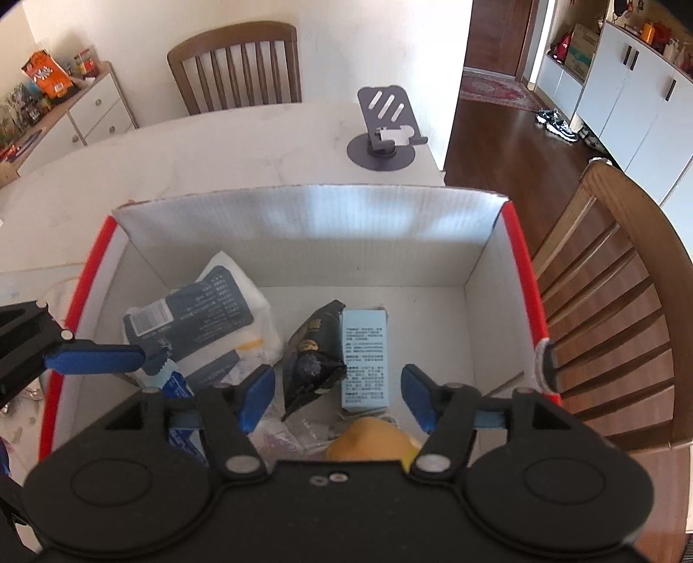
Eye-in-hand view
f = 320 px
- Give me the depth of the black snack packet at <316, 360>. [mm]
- 174 mm or so.
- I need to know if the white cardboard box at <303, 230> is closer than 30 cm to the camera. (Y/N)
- Y
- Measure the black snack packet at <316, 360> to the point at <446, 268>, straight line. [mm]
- Straight line: 123 mm.
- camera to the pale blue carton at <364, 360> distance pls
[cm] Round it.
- Looks like 20 cm.
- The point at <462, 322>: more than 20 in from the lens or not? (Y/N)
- N
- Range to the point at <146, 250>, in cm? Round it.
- It's about 21 cm away.
